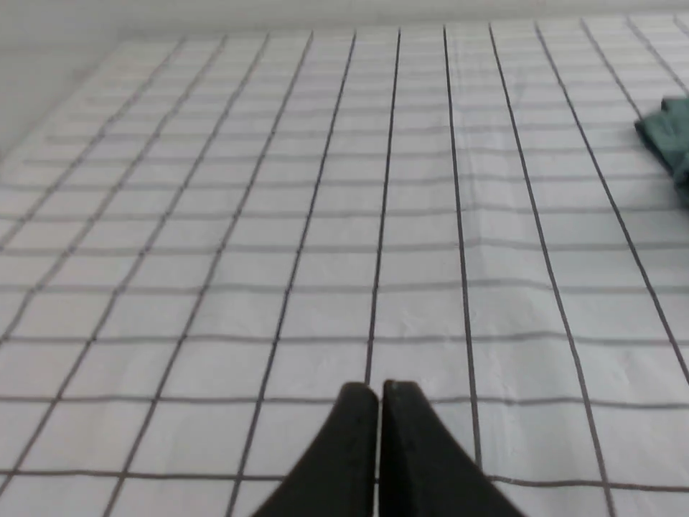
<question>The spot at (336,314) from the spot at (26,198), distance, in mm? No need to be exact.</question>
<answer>256 millimetres or so.</answer>
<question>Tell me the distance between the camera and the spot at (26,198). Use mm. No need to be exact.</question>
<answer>It's roughly 457 millimetres from the lens.</answer>
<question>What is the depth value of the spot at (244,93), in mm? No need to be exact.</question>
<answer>Around 584 millimetres.</answer>
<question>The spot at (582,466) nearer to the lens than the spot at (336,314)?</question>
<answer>Yes.</answer>
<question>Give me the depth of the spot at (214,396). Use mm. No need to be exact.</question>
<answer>297 millimetres.</answer>
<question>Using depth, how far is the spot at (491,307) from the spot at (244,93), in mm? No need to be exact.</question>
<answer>About 348 millimetres, straight-line.</answer>
